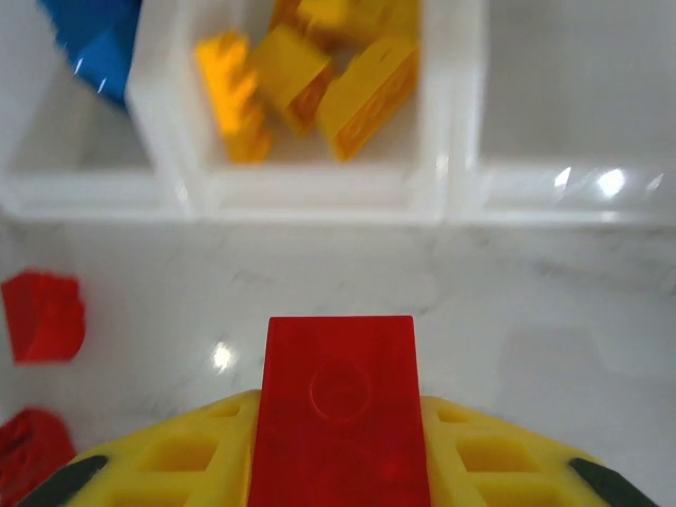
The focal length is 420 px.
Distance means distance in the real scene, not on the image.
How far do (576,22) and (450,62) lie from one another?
12.7 cm

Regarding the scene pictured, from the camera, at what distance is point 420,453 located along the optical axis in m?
0.068

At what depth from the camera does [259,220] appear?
20.2 centimetres

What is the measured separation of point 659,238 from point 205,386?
9.16 inches

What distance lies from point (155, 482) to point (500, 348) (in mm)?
169

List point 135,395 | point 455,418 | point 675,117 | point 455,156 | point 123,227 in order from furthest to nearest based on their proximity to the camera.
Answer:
point 123,227
point 135,395
point 675,117
point 455,156
point 455,418

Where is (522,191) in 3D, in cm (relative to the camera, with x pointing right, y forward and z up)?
(7.4, 16.7, 2.6)

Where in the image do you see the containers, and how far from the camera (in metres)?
[317, 195], 0.187 metres

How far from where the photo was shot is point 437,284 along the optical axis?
0.673 feet

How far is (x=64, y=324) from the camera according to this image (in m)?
0.228

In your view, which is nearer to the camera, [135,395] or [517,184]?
[517,184]

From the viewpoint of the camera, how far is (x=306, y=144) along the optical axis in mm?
233

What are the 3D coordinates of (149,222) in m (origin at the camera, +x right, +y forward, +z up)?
(-0.114, 0.250, 0.021)

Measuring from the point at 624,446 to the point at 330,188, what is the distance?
0.167 m

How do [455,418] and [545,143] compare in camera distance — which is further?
[545,143]

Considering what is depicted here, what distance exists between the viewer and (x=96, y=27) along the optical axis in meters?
0.202

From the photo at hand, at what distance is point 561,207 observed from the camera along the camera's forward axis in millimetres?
168

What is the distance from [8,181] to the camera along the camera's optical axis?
0.720ft
